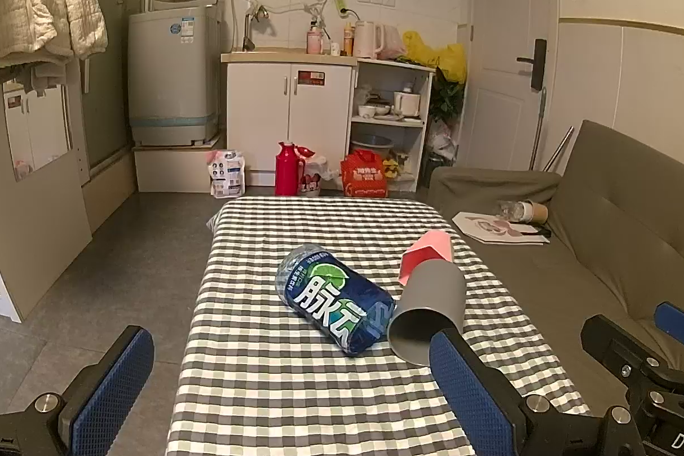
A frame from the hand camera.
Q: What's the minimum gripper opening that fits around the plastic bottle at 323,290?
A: approximately 6 centimetres
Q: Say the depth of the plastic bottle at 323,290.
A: approximately 31 centimetres
